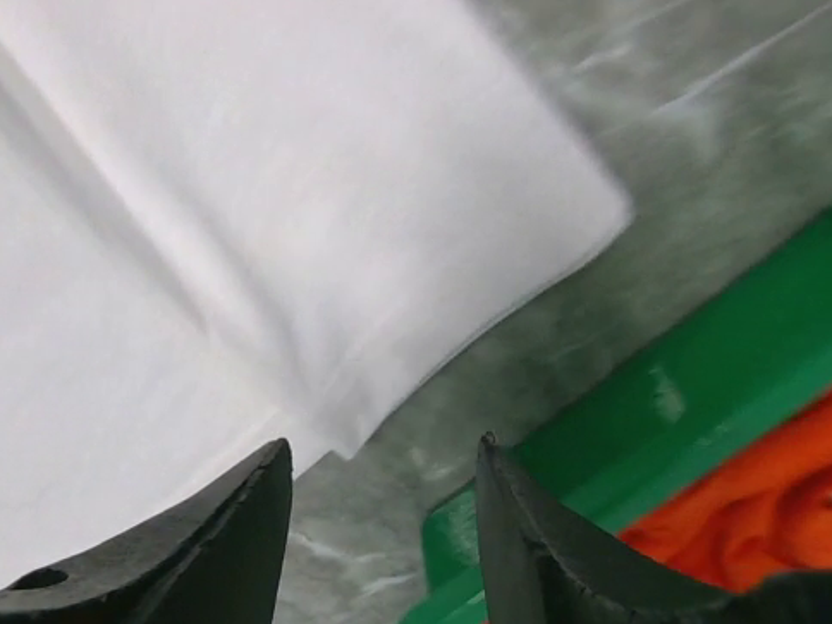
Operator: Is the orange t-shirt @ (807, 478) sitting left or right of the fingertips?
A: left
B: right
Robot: B
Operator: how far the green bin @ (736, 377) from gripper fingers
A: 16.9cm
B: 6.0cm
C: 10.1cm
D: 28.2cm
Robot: C
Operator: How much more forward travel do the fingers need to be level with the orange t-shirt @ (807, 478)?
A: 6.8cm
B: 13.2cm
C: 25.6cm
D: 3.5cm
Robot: D
